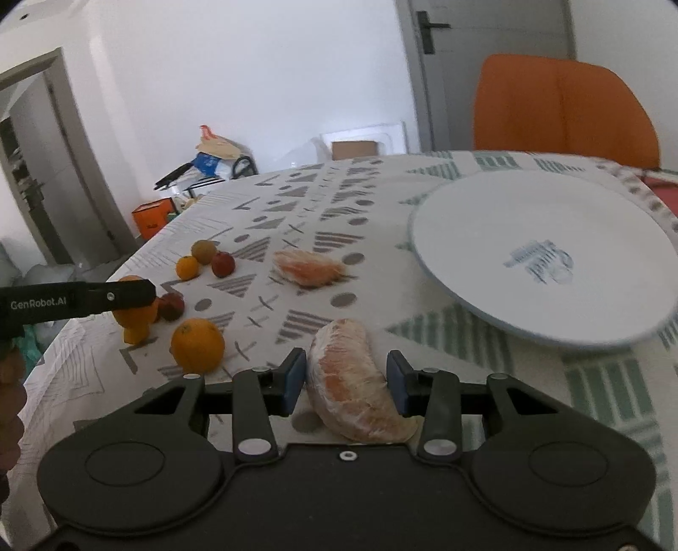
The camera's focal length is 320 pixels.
From where this photo was taken, how far away is point (x=260, y=155)?
About 1.804 m from the camera.
Is point (x=472, y=167) nearer to the point the photo was taken from than point (x=448, y=28)?
Yes.
Could you estimate how far point (x=206, y=276) is from the camera?
It's roughly 0.293 m from the lens.
Of the two, point (x=303, y=217) and point (x=511, y=37), which one is farther back?
I'd go with point (x=511, y=37).
Where along the depth axis is point (x=132, y=215), counting from the camera?
Maybe 2.175 m.
If I drew a straight line from point (x=303, y=217) to point (x=260, y=155), how long would it be?
Straight line: 1.709 m.
